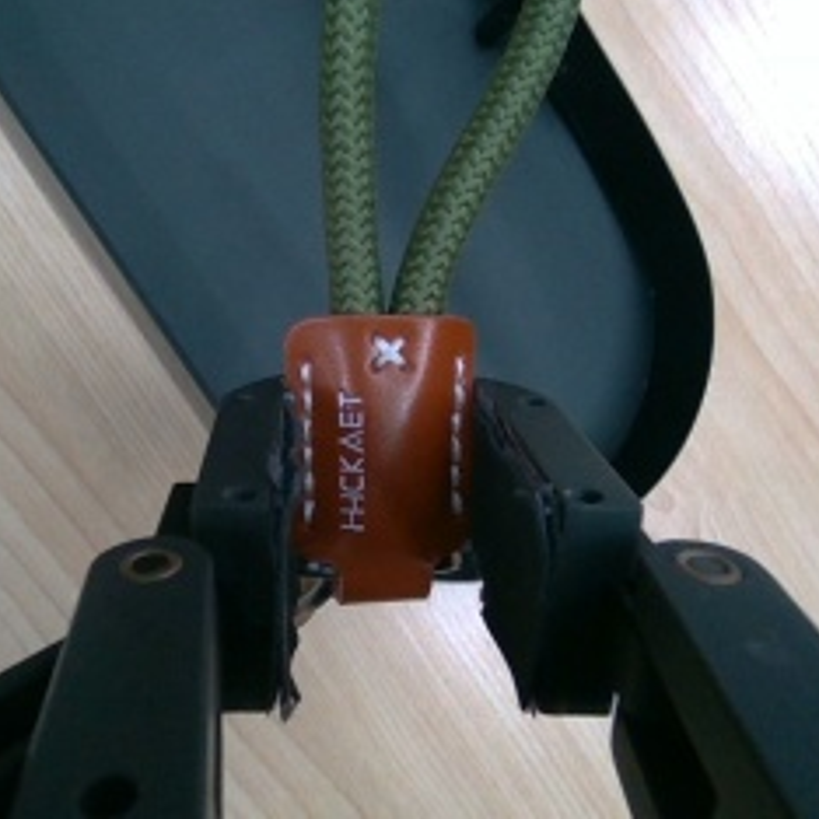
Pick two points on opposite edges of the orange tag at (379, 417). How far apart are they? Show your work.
Actual span ≈ 3.7 cm
Edges: (379, 316), (379, 600)
Span in the image = 600 - 316 = 284 px
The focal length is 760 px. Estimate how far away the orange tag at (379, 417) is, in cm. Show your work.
Distance = focal length × actual span / span in the image = 760 × 3.7 / 284 = 9.9 cm
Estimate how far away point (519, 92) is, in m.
0.097
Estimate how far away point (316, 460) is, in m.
0.097
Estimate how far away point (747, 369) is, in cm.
26.7
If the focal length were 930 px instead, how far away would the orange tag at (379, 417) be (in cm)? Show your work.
Distance = focal length × actual span / span in the image = 930 × 3.7 / 284 = 12.1 cm
